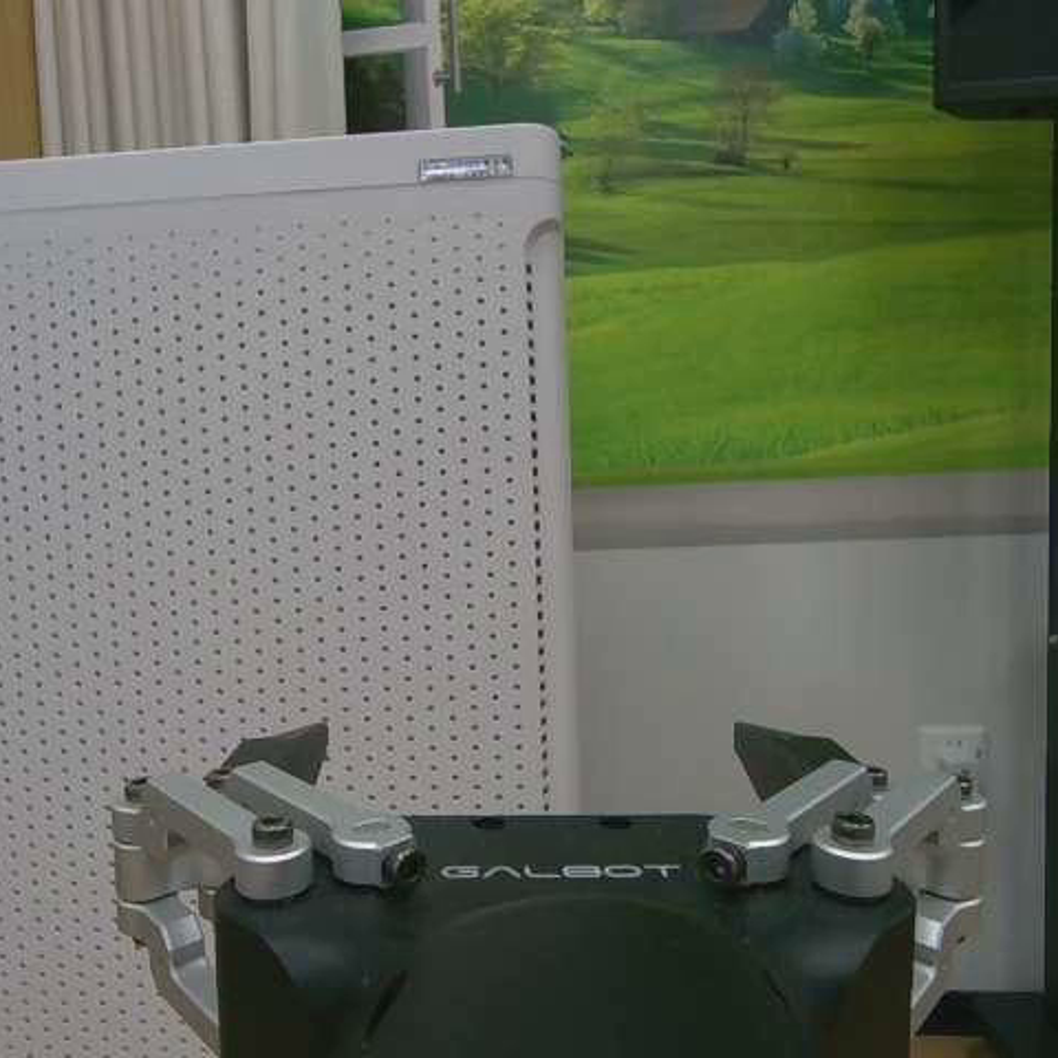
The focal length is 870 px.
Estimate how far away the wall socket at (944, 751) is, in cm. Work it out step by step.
True size ≈ 8.9 cm
Endpoints: (920, 751), (988, 751)
Size in pixels = 988 − 920 = 68 px
Depth = focal length × true size ÷ size in pixels = 870 × 8.9 ÷ 68 = 113.9 cm
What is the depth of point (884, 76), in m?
1.112
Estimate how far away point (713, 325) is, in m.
1.161
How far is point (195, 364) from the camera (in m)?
0.681
